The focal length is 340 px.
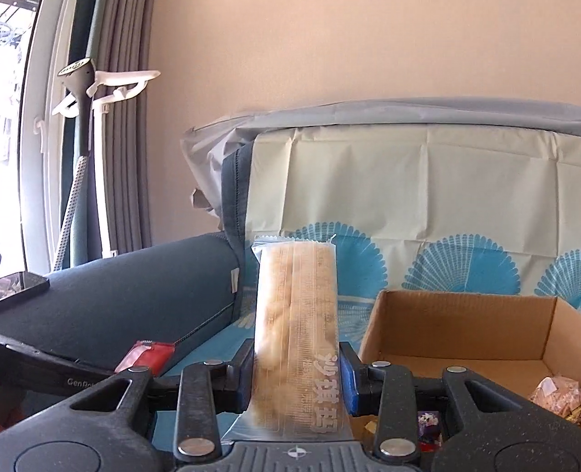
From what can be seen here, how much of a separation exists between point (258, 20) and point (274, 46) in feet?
0.40

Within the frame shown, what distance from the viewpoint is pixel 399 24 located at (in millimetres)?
802

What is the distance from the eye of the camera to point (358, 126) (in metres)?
0.74

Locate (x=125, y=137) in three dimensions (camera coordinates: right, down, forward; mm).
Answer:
(-534, -332, 987)

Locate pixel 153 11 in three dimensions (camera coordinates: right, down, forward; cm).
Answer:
(-52.0, -86.9, 101.4)

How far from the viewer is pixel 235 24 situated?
0.94m

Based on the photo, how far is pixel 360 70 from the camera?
2.799 feet

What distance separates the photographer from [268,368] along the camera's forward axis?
12.5cm

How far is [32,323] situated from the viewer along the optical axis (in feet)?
0.94

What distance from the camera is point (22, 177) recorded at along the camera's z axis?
33.60 inches

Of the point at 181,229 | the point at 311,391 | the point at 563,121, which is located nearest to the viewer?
the point at 311,391

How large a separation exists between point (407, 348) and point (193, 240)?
1.599ft

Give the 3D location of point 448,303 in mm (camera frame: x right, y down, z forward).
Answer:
(217, 89, 427)

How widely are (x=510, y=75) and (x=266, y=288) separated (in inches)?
37.81

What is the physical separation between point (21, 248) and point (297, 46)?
1087 millimetres

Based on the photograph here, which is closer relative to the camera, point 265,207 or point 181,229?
point 265,207

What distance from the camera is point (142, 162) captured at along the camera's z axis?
1.08 m

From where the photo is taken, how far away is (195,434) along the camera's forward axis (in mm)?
58

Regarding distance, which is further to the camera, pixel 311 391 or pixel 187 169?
pixel 187 169

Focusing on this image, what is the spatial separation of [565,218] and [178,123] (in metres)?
1.13

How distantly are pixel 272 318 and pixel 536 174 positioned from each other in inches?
28.84

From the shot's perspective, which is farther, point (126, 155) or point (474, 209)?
point (126, 155)

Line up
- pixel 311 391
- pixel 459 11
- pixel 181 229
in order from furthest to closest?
pixel 181 229
pixel 459 11
pixel 311 391
